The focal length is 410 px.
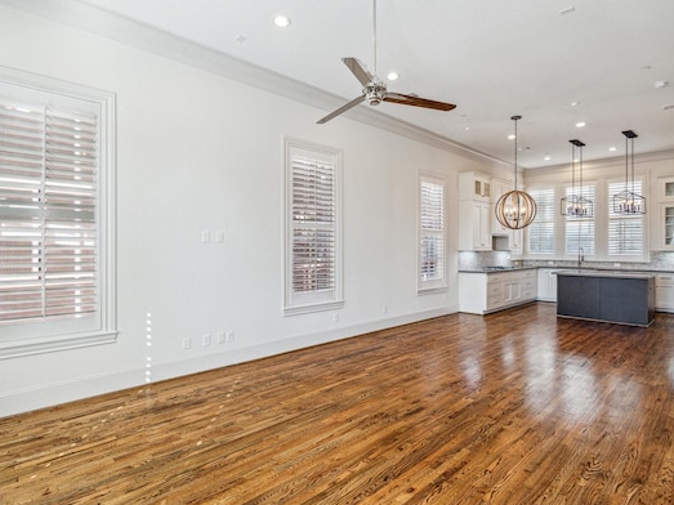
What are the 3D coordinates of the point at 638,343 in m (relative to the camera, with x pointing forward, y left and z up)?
(5.68, -4.28, -1.29)

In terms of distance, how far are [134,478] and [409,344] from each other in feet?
12.8

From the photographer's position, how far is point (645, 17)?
362 cm

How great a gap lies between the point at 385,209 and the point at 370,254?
2.72 ft

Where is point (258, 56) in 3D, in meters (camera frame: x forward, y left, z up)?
(4.50, 0.86, 2.16)

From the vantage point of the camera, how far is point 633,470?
2.42 metres

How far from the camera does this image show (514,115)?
6386mm

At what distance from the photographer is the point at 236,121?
4.73 meters

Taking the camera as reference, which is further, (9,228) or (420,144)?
(420,144)

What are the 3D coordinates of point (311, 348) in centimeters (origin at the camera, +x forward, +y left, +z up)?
(547, 34, -129)

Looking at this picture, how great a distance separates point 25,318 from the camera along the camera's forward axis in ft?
11.2

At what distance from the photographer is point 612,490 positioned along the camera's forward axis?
7.33 feet

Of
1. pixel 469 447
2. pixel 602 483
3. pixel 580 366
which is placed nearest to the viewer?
pixel 602 483

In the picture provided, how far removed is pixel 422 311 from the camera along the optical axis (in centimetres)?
738

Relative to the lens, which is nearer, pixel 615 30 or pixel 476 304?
pixel 615 30

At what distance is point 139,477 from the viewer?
8.00ft

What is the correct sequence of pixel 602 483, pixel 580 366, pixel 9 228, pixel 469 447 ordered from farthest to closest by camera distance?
1. pixel 580 366
2. pixel 9 228
3. pixel 469 447
4. pixel 602 483

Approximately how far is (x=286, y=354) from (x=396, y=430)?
241cm

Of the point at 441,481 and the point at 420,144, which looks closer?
the point at 441,481

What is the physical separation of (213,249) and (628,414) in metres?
4.17

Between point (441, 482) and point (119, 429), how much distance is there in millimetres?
2341

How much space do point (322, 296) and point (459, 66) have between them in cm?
339

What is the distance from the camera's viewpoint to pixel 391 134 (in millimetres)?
6758
